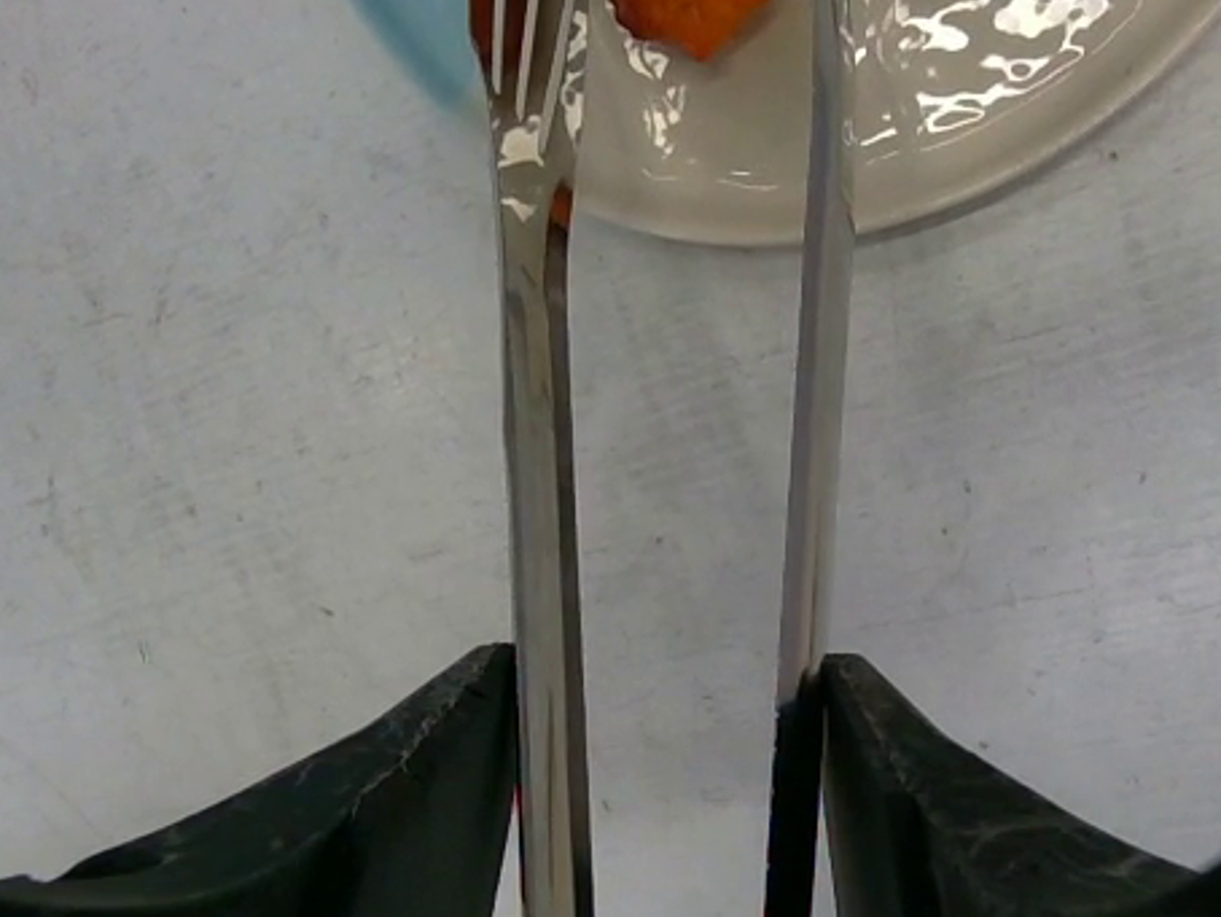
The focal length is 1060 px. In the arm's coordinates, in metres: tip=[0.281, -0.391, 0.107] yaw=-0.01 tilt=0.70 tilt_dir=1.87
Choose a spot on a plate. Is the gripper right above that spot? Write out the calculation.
Plate: at (1050, 63)
Spot straight below the gripper: (791, 539)
Error right in the picture ≈ 0.049 m
Error up in the picture ≈ 0.094 m
Picture right, in the arm's axes = (cos(yaw), sin(yaw)) = (cos(-0.01), sin(-0.01)) = (1.000, -0.010)
Picture up, in the arm's axes = (-sin(yaw), cos(yaw)) = (0.010, 1.000)
Move = error right × picture right + error up × picture up = 0.049 × (1.000, -0.010) + 0.094 × (0.010, 1.000) = (0.050, 0.094) m
Goal = tip + move = (0.281, -0.391) + (0.050, 0.094) = (0.331, -0.297) m
Length of the move = √(0.050² + 0.094²) = 0.106 m
Lined up (within 0.02 m)? 0.106 ≥ 0.02, so no
